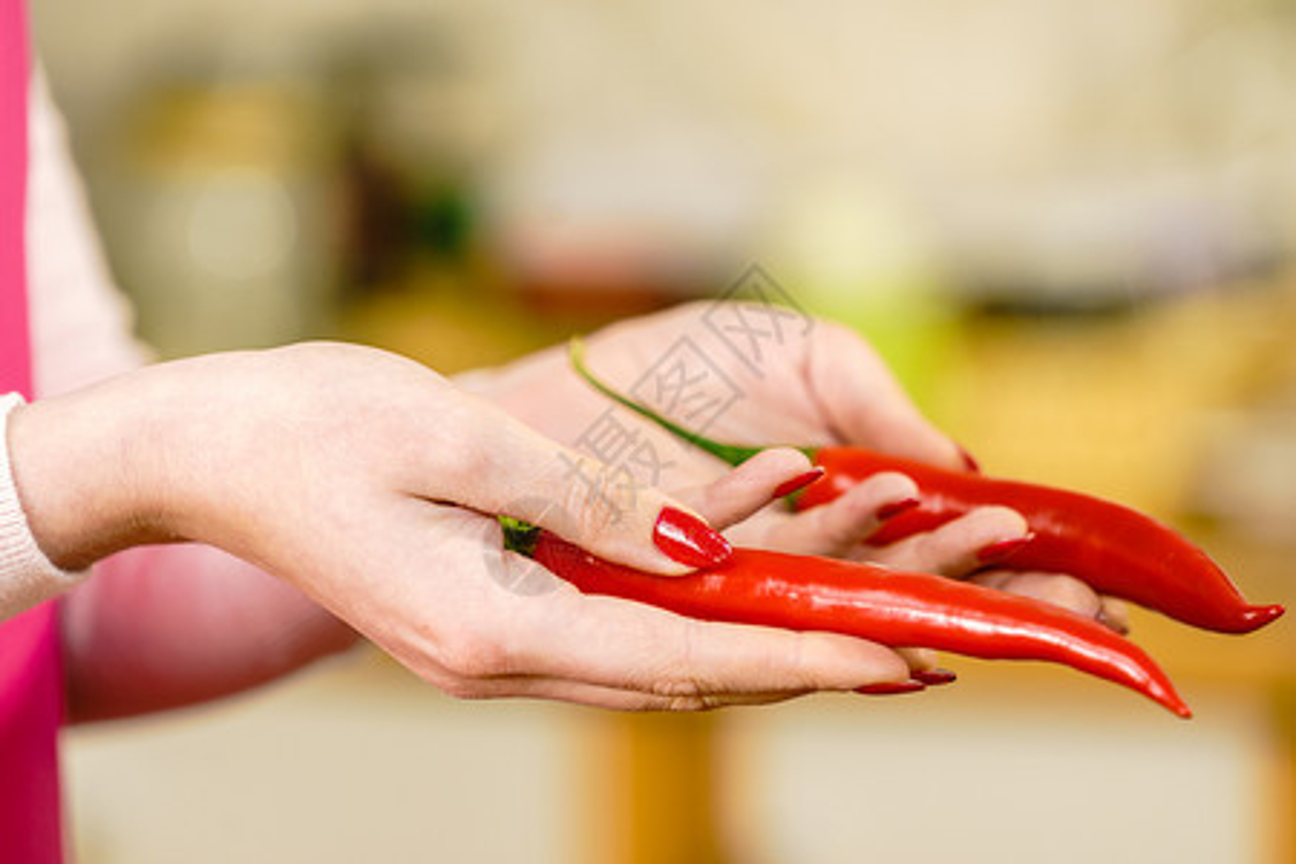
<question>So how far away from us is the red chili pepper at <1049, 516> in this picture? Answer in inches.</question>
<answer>From the viewpoint of this photo, the red chili pepper at <1049, 516> is 21.3in away.</answer>
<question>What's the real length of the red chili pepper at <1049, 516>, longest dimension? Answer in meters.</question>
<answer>The span of the red chili pepper at <1049, 516> along its longest direction is 0.165m.</answer>
